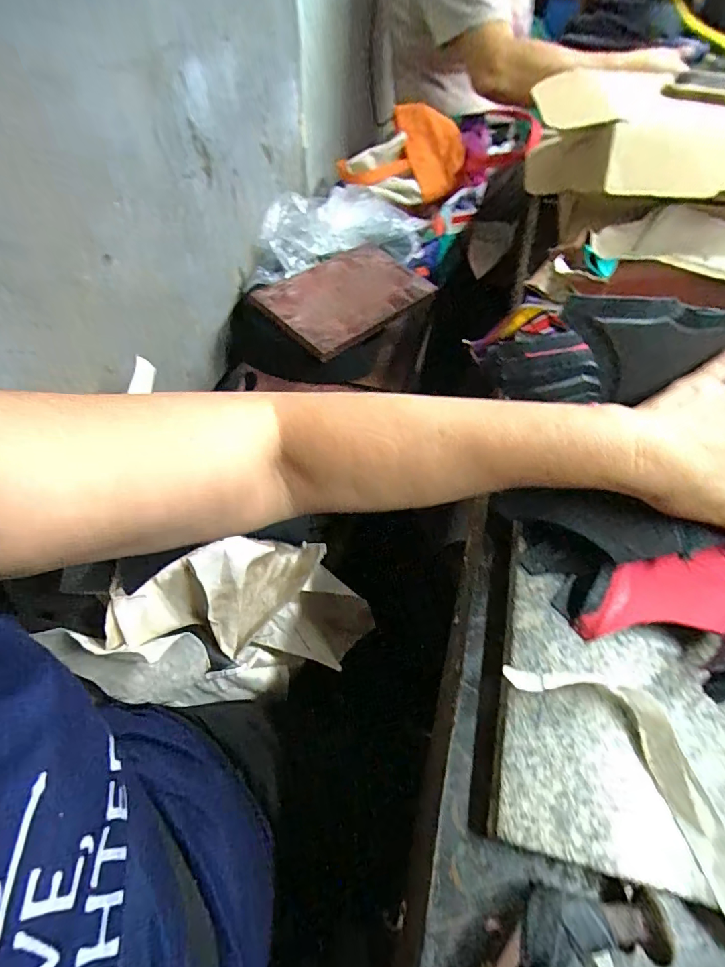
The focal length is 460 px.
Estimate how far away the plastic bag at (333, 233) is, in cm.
88.6
